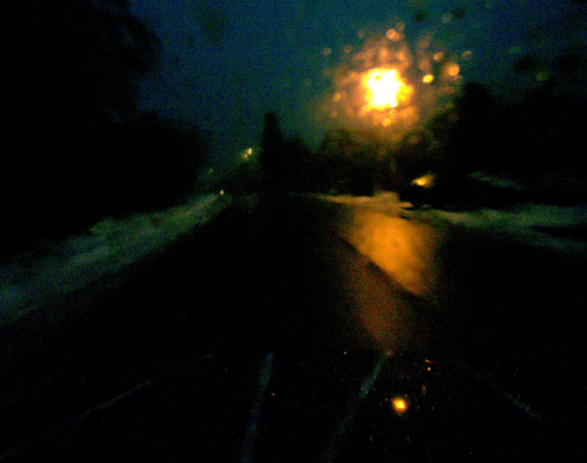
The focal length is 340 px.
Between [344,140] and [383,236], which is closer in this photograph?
[383,236]

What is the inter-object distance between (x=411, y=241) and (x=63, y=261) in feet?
25.5

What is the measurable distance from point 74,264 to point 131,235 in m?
3.24

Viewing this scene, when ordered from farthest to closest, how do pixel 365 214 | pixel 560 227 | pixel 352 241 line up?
pixel 365 214, pixel 560 227, pixel 352 241

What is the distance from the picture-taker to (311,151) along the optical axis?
61.8 m

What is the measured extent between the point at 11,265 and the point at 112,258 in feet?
5.61

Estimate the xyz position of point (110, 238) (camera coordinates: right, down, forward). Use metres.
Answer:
(-4.75, 0.19, 8.74)

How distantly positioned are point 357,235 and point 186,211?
32.3ft

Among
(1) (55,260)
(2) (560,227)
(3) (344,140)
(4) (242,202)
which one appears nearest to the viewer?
(1) (55,260)

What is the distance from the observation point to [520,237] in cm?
858

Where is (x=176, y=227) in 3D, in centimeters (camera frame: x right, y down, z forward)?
(-404, -13, 1179)

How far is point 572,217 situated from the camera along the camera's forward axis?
12.6m

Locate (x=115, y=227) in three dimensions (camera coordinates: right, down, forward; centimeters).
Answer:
(-551, -11, 1039)

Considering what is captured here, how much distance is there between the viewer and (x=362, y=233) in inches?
388

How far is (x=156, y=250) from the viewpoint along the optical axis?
762cm

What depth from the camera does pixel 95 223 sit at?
33.4 ft

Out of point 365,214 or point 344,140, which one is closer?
point 365,214

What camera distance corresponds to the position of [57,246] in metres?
7.83

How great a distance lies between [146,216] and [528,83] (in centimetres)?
1451

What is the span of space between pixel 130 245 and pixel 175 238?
125cm

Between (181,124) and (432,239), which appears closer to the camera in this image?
(432,239)

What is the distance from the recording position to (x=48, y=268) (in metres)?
6.27

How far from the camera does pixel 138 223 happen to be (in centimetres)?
1177
